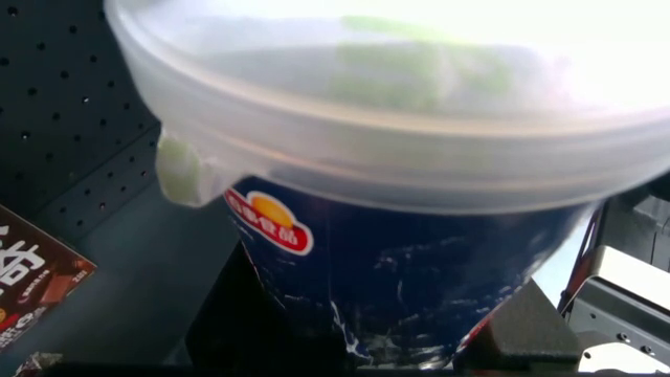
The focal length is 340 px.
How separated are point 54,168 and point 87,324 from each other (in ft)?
0.44

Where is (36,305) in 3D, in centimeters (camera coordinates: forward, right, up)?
(27.9, -24.3, -9.2)

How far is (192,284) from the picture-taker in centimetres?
30.5

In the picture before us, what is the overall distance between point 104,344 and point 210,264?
10.0cm

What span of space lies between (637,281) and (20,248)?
23.81 inches

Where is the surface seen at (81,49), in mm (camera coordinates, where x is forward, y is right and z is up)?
(269, -199, 113)

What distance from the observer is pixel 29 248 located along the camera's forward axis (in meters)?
0.26

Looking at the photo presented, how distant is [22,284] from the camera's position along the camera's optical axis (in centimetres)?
26.1

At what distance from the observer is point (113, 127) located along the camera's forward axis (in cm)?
31.6

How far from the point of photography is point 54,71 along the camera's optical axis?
262 millimetres

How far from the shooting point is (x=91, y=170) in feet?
1.03

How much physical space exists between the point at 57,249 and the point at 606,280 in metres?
0.56

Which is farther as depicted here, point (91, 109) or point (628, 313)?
point (628, 313)

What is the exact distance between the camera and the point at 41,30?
245mm

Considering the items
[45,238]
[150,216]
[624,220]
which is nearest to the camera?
[45,238]

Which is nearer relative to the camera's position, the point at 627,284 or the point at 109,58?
the point at 109,58

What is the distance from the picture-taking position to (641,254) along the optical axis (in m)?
0.42

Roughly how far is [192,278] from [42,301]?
0.12 meters

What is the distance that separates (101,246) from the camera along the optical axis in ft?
1.09

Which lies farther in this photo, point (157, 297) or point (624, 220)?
point (624, 220)

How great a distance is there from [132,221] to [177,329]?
13.0cm

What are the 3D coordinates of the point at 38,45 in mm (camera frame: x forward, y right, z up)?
(252, -217, 108)

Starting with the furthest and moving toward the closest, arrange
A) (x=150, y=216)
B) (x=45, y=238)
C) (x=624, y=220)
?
(x=624, y=220), (x=150, y=216), (x=45, y=238)
